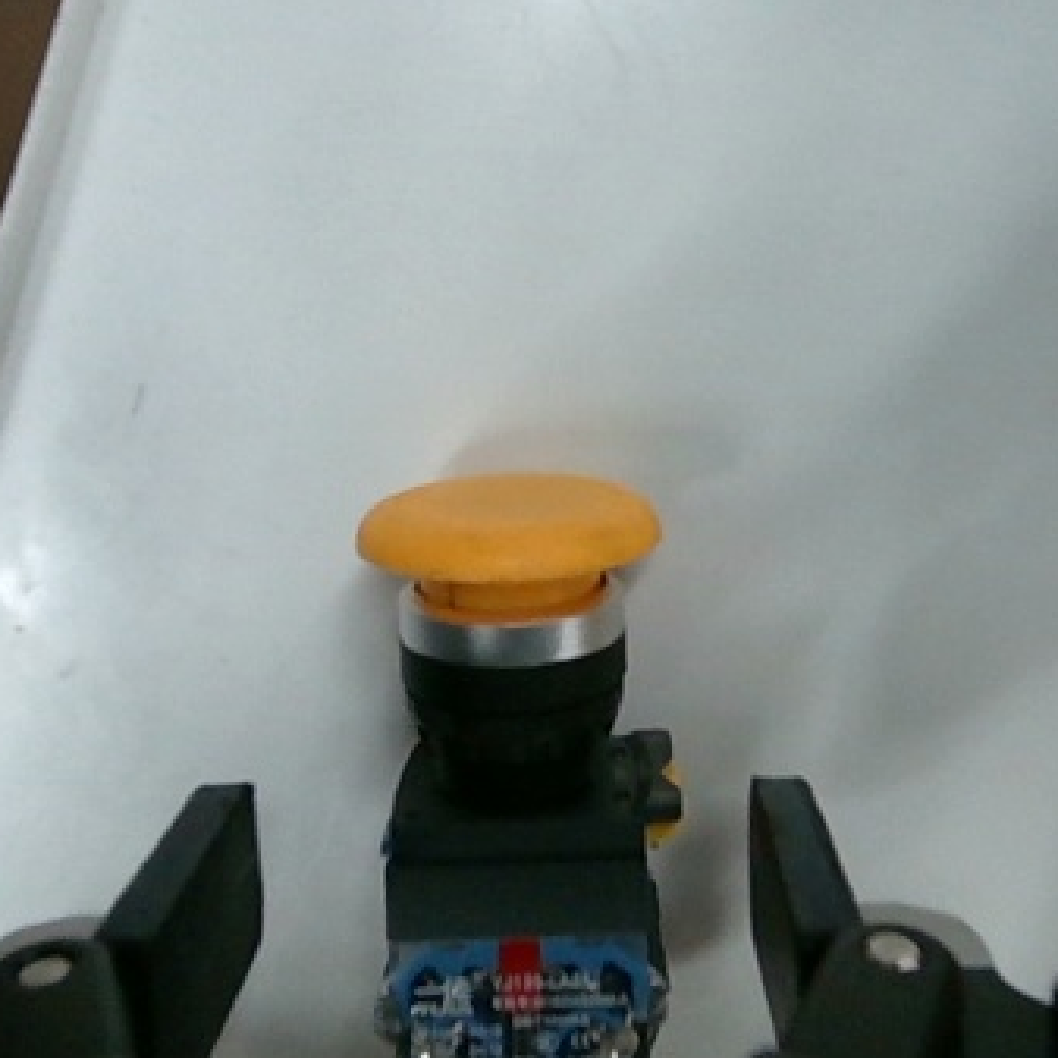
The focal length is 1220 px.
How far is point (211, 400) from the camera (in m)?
0.182
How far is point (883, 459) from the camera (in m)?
0.181
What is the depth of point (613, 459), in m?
0.182
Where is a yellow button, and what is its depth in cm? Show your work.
Pixel: (507, 547)
Edge pixels: (359, 547), (651, 547)
Apparent size = 651 − 359 = 292 px
Real size ≈ 3.7 cm
Distance from the camera = focal length × real size ÷ apparent size = 1220 × 3.7 ÷ 292 = 15.5 cm
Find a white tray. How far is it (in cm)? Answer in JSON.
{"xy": [912, 102], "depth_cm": 17.6}
